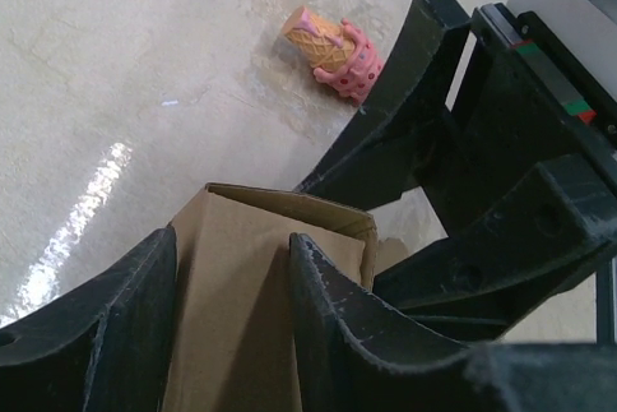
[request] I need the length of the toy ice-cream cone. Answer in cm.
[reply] 4.3
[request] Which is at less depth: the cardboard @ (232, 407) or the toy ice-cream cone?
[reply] cardboard
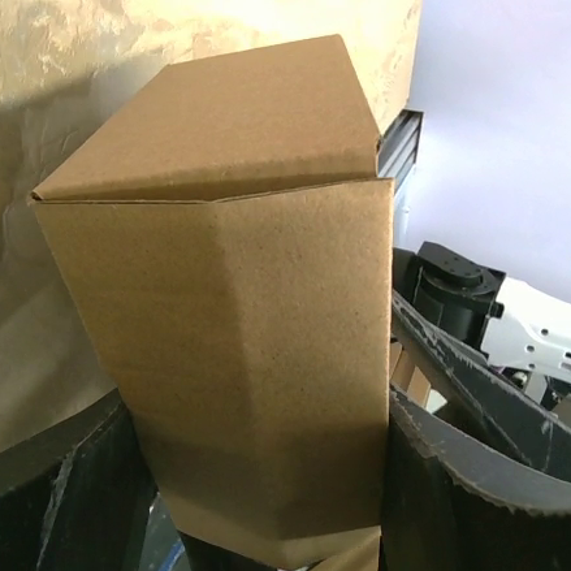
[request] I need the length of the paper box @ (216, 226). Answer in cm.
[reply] 14.2
